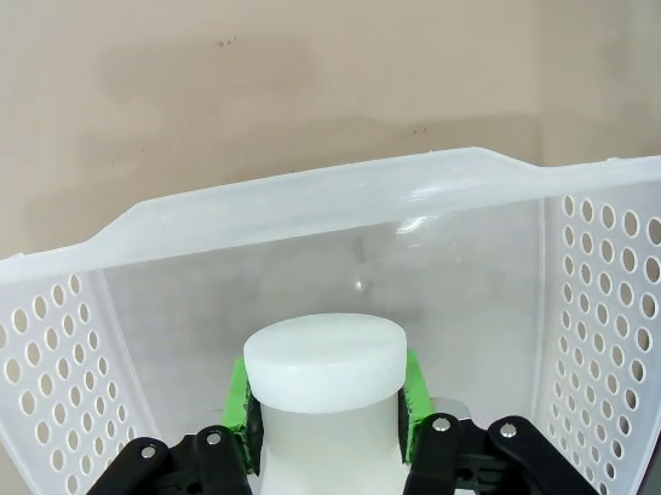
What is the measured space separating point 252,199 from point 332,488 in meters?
0.094

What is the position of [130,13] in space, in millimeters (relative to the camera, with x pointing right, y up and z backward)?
(-73, 87, -135)

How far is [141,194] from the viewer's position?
15.3 cm

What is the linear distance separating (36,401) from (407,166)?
0.419ft

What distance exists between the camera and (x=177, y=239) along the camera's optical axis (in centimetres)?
8.1

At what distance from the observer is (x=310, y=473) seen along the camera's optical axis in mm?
122

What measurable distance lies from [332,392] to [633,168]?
97 mm

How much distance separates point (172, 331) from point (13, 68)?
129 millimetres

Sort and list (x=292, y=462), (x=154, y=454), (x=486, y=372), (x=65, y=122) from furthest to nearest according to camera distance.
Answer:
(x=486, y=372) → (x=65, y=122) → (x=292, y=462) → (x=154, y=454)

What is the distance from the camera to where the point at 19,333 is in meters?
0.110

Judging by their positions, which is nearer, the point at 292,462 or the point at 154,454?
the point at 154,454

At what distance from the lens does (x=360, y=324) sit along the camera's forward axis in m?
0.136

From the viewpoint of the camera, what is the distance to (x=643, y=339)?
0.116 metres

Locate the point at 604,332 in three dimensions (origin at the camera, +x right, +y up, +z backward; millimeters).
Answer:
(100, -30, -136)

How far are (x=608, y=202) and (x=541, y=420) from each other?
118 millimetres

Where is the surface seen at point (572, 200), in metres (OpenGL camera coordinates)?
(0.091, 0.018, -0.148)

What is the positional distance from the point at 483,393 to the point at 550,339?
0.038m

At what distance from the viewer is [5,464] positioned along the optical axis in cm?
18.5

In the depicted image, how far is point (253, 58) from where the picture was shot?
14.3 centimetres

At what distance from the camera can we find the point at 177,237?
81 mm

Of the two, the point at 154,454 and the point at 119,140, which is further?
the point at 119,140

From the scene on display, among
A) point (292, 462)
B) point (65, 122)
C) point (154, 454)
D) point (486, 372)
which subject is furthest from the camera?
point (486, 372)
